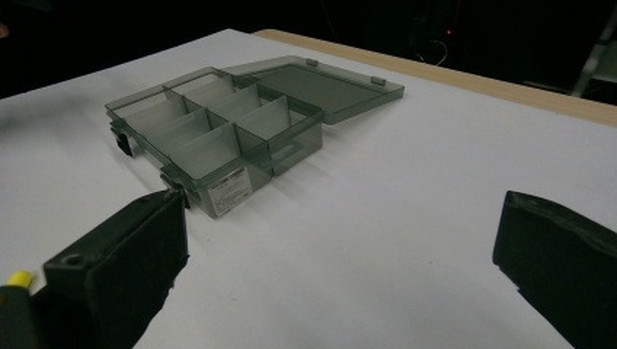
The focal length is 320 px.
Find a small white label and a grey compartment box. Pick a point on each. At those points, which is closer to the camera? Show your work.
Small white label: pixel (230, 191), depth ≈ 24.4 cm
Grey compartment box: pixel (223, 125), depth ≈ 27.3 cm
Comparison: 24.4 < 27.3
Answer: small white label
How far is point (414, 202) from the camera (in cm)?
24.1
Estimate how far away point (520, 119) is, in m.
0.311
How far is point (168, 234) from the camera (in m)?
0.079
